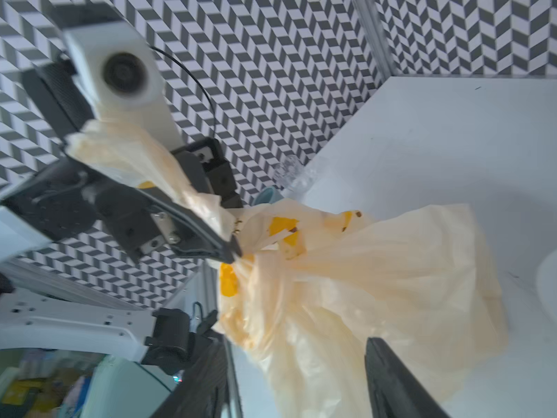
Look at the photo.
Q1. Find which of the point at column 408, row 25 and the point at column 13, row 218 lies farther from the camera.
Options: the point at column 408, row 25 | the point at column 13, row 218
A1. the point at column 408, row 25

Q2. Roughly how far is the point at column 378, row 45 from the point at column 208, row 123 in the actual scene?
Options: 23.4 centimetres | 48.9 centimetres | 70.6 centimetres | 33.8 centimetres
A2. 48.9 centimetres

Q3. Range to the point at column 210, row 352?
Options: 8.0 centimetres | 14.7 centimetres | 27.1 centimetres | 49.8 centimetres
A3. 8.0 centimetres

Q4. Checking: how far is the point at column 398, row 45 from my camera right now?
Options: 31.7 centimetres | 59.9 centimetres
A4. 59.9 centimetres

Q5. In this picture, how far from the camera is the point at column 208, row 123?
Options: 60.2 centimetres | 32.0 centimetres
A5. 60.2 centimetres

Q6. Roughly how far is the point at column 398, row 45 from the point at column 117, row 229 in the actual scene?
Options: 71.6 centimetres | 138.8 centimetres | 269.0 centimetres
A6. 71.6 centimetres

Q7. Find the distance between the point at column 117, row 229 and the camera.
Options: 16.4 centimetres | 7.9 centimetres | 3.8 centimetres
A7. 16.4 centimetres

